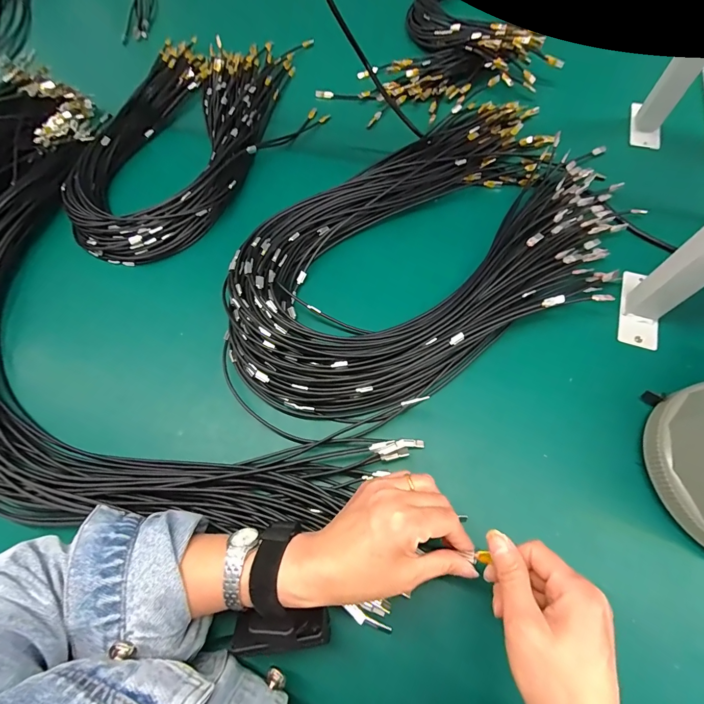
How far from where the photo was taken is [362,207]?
0.47 m

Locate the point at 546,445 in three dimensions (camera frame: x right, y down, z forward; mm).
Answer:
(193, 93, 361)

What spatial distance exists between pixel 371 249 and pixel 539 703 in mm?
453

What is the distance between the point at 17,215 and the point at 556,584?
0.75 metres

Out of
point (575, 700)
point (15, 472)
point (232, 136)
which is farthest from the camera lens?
point (232, 136)

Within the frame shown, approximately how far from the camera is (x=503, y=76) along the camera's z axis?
22.42 inches

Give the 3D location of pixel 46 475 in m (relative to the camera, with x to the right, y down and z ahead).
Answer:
(-0.308, 0.125, 0.366)

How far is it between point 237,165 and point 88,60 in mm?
880

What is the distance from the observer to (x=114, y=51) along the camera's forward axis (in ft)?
3.46

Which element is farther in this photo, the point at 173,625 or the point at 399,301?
the point at 399,301

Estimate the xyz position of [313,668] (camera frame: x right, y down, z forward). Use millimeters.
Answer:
(-31, 254, 293)

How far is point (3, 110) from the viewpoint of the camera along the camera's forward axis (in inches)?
22.62

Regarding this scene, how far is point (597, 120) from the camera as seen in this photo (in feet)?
1.84

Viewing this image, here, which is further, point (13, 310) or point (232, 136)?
point (232, 136)

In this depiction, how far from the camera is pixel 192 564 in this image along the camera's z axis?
271mm

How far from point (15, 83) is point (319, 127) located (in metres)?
0.49

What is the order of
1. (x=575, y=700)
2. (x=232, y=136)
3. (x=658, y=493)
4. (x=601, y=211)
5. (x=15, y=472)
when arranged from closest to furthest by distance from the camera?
(x=575, y=700)
(x=658, y=493)
(x=15, y=472)
(x=601, y=211)
(x=232, y=136)

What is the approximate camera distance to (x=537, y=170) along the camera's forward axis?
0.51 m

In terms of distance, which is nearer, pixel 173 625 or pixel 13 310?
pixel 173 625

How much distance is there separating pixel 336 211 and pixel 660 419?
0.41 metres

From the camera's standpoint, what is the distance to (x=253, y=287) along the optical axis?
408 mm

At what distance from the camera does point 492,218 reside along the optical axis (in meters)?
0.51

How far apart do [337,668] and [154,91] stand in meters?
0.85
